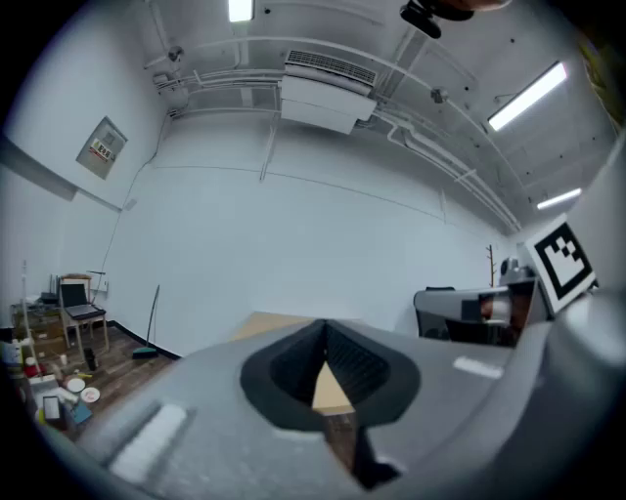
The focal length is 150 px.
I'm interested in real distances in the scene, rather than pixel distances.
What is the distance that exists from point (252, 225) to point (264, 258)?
1.091ft

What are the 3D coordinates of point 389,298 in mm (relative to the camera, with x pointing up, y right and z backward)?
(-522, 757, -1424)

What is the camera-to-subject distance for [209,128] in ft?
4.405

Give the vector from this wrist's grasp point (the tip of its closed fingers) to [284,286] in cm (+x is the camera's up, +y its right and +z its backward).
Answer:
(-27.9, -30.3, -114.9)

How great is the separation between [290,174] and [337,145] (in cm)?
78.4

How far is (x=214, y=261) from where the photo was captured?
1175 millimetres

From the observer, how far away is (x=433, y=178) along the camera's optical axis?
1.929 meters

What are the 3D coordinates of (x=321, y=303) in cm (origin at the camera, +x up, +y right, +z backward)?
(-49.4, 3.3, -129.2)

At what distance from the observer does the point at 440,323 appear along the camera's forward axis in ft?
3.446

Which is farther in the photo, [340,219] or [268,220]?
[340,219]

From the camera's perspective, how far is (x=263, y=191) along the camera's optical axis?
53.72 inches

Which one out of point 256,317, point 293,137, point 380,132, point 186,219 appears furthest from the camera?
point 380,132

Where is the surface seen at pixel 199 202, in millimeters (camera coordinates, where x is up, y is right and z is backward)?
(468, -1195, -1220)

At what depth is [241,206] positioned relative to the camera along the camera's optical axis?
4.261ft

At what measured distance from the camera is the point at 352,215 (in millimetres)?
1502

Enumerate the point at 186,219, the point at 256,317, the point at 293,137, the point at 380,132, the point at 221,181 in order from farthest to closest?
1. the point at 380,132
2. the point at 293,137
3. the point at 221,181
4. the point at 186,219
5. the point at 256,317

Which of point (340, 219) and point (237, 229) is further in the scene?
point (340, 219)

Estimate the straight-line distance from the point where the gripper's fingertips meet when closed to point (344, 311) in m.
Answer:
1.343

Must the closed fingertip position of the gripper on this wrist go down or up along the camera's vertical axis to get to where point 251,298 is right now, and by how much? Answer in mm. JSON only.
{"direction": "down", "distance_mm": 379}

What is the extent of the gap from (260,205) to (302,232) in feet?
1.604

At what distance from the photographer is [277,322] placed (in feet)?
3.231

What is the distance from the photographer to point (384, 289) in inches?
56.32

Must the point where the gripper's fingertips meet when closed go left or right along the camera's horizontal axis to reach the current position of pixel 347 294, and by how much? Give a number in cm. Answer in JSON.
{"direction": "right", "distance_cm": 27.6}

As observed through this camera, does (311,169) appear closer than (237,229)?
No

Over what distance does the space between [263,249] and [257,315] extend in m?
0.568

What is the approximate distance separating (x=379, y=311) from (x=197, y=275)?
1786 mm

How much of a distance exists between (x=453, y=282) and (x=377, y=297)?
4.494 ft
